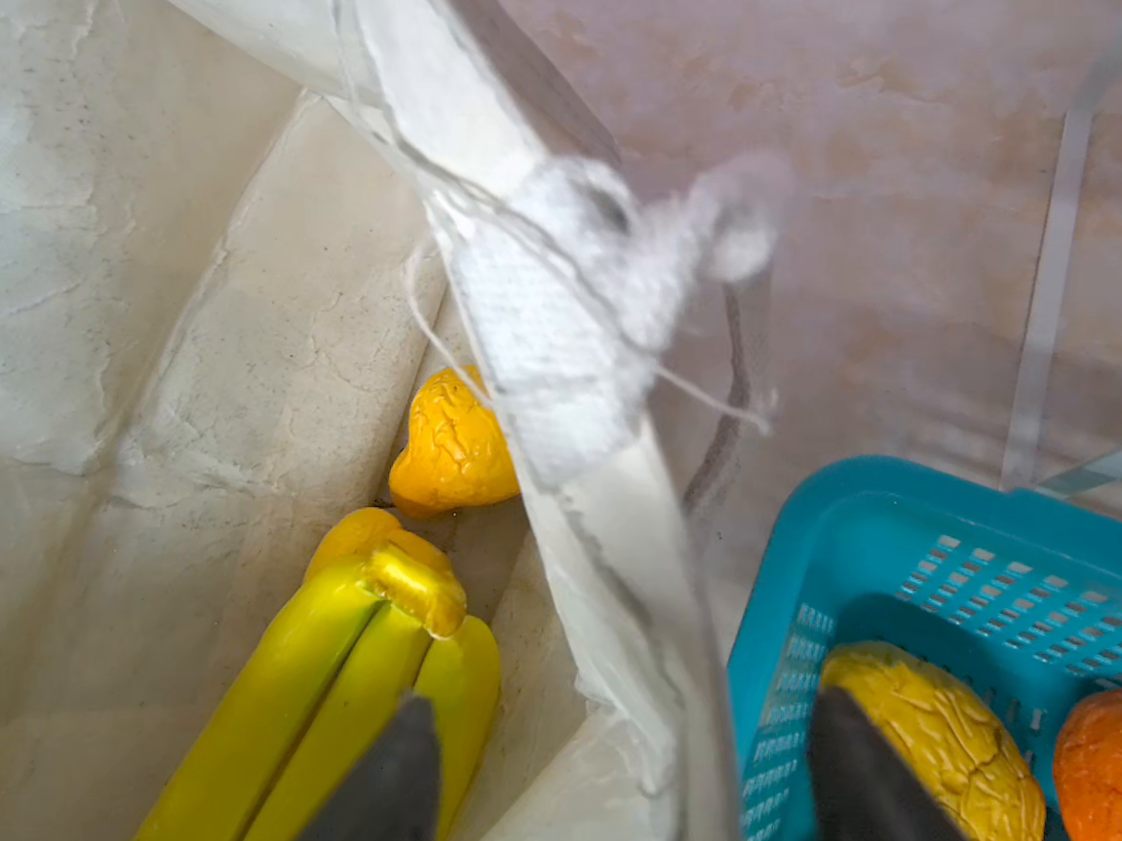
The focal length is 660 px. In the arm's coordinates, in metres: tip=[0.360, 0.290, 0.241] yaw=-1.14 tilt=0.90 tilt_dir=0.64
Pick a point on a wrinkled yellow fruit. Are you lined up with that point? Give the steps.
Wrinkled yellow fruit: pixel (931, 716)
Where the gripper would land if lowered straight down: (736, 678)
Error right in the image ≈ 0.071 m
Error up in the image ≈ -0.010 m
Image right, in the arm's axes = (cos(yaw), sin(yaw)) = (cos(-1.14), sin(-1.14)) = (0.418, -0.909)
Image up, in the arm's axes = (-sin(yaw), cos(yaw)) = (0.909, 0.418)
Move = error right × image right + error up × image up = 0.071 × (0.418, -0.909) + (-0.010) × (0.909, 0.418) = (0.021, -0.069) m
Goal = tip + move = (0.360, 0.290) + (0.021, -0.069) = (0.381, 0.221) m
Distance to move = √(0.021² + (-0.069)²) = 0.072 m
Lined up (within 0.02 m)? 0.072 ≥ 0.02, so no
